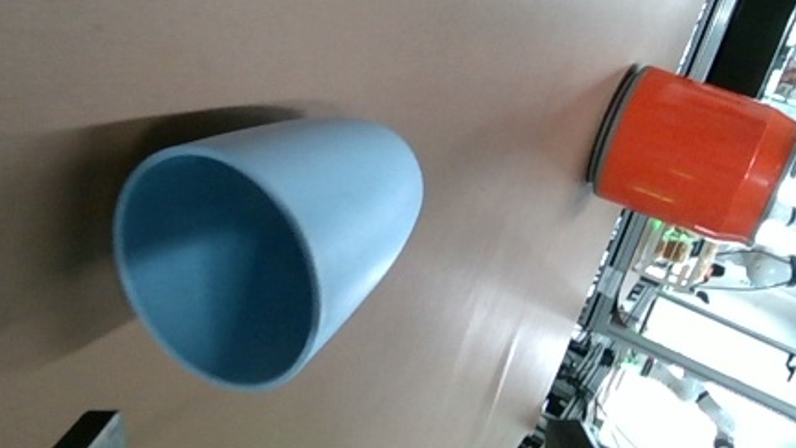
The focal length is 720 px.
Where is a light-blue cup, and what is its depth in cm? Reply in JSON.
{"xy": [257, 235], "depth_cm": 27.1}
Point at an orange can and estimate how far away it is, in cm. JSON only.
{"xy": [695, 155], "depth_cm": 79.9}
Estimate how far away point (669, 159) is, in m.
0.812
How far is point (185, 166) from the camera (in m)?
0.223
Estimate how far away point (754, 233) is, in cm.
79.7
